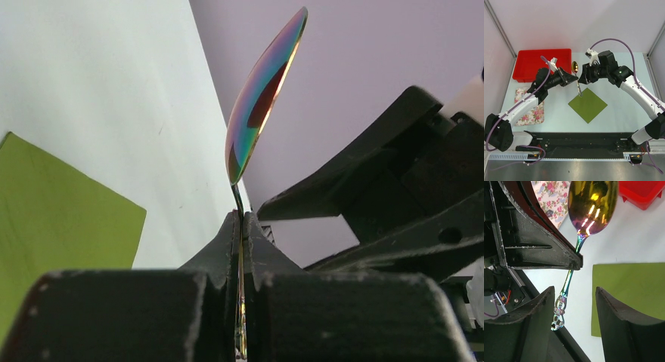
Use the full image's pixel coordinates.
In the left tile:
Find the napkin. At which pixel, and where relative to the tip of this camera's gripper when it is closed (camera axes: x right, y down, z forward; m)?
(53, 219), offset (-0.208, 0.022, 0.172)

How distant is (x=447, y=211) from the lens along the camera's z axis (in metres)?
0.143

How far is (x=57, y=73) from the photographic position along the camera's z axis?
0.356m

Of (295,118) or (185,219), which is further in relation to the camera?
(295,118)

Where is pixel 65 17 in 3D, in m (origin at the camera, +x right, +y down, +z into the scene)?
(-0.233, -0.215, 0.378)

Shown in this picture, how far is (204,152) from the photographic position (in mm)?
628

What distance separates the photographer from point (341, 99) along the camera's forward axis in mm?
694

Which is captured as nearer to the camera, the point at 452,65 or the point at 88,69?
the point at 88,69

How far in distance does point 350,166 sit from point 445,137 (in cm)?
5.5

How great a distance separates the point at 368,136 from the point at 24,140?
33.5 cm

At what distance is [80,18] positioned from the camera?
0.399 m

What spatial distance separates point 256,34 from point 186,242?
0.527m

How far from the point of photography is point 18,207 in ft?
0.958

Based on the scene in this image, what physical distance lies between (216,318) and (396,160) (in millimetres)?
173

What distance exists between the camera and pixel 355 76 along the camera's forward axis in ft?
2.194

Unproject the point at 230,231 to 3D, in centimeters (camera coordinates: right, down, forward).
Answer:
(-0.5, 1.9, 11.2)

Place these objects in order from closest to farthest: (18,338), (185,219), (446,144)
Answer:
1. (18,338)
2. (446,144)
3. (185,219)

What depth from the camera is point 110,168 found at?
0.402 m

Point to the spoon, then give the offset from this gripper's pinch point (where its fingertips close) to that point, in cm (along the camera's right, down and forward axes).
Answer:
[261, 98], offset (0.8, -4.8, -4.5)
